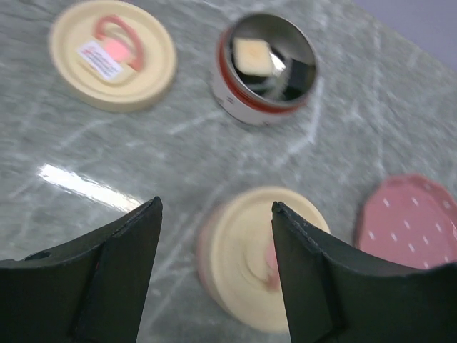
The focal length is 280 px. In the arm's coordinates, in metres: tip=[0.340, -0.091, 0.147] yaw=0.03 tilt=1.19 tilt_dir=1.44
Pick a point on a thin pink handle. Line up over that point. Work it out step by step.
Thin pink handle: at (137, 64)
Spot straight below the gripper: (172, 226)
Error right in the image ≈ -0.048 m
Error up in the image ≈ 0.155 m
Image right, in the arm's axes = (cos(yaw), sin(yaw)) = (cos(0.03), sin(0.03)) = (1.000, 0.030)
Image up, in the arm's axes = (-sin(yaw), cos(yaw)) = (-0.030, 1.000)
Move = error right × image right + error up × image up = -0.048 × (1.000, 0.030) + 0.155 × (-0.030, 1.000) = (-0.053, 0.154) m
Goal = tip + move = (0.340, -0.091) + (-0.053, 0.154) = (0.287, 0.063) m
Distance to move = √((-0.053)² + 0.154²) = 0.163 m
Lined up before the move (within 0.02 m)? 0.163 ≥ 0.02, so no
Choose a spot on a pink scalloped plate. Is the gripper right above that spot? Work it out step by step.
Pink scalloped plate: at (408, 218)
Spot straight below the gripper: (172, 226)
Error right in the image ≈ 0.304 m
Error up in the image ≈ 0.021 m
Image right, in the arm's axes = (cos(yaw), sin(yaw)) = (cos(0.03), sin(0.03)) = (1.000, 0.030)
Image up, in the arm's axes = (-sin(yaw), cos(yaw)) = (-0.030, 1.000)
Move = error right × image right + error up × image up = 0.304 × (1.000, 0.030) + 0.021 × (-0.030, 1.000) = (0.303, 0.030) m
Goal = tip + move = (0.340, -0.091) + (0.303, 0.030) = (0.643, -0.061) m
Distance to move = √(0.303² + 0.030²) = 0.304 m
Lined up (within 0.02 m)? 0.304 ≥ 0.02, so no
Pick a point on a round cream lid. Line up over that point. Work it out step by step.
Round cream lid: at (113, 51)
Spot straight below the gripper: (172, 226)
Error right in the image ≈ -0.072 m
Error up in the image ≈ 0.163 m
Image right, in the arm's axes = (cos(yaw), sin(yaw)) = (cos(0.03), sin(0.03)) = (1.000, 0.030)
Image up, in the arm's axes = (-sin(yaw), cos(yaw)) = (-0.030, 1.000)
Move = error right × image right + error up × image up = -0.072 × (1.000, 0.030) + 0.163 × (-0.030, 1.000) = (-0.077, 0.161) m
Goal = tip + move = (0.340, -0.091) + (-0.077, 0.161) = (0.263, 0.070) m
Distance to move = √((-0.077)² + 0.161²) = 0.178 m
Lined up before the move (within 0.02 m)? 0.178 ≥ 0.02, so no
